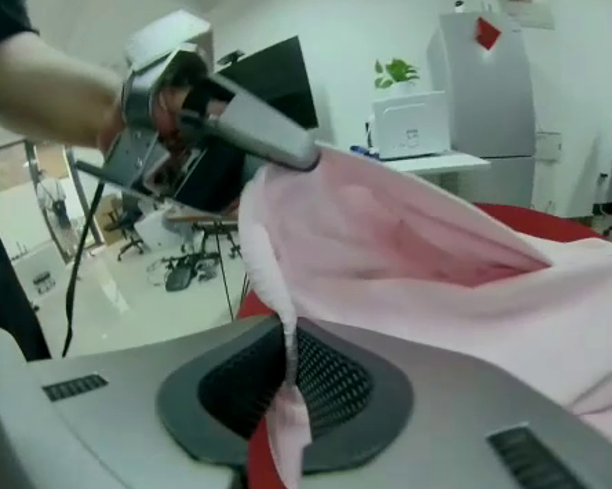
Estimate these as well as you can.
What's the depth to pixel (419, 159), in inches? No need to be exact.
Along the camera's viewing axis, pixel (419, 159) is 29 in out.
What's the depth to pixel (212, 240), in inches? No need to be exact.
Along the camera's viewing axis, pixel (212, 240) is 102 in out.
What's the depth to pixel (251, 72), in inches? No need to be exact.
Along the camera's viewing axis, pixel (251, 72) is 49 in out.
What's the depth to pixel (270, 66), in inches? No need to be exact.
Along the camera's viewing axis, pixel (270, 66) is 47 in out.
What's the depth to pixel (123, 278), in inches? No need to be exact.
Along the camera's viewing axis, pixel (123, 278) is 89 in out.
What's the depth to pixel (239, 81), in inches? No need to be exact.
Along the camera's viewing axis, pixel (239, 81) is 52 in out.
